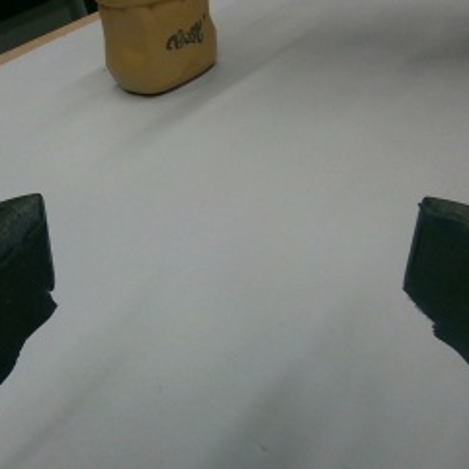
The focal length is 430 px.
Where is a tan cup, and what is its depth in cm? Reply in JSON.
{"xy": [161, 32], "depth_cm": 27.8}
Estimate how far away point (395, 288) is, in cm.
16.0
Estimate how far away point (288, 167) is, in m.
0.224
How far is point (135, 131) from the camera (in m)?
0.276
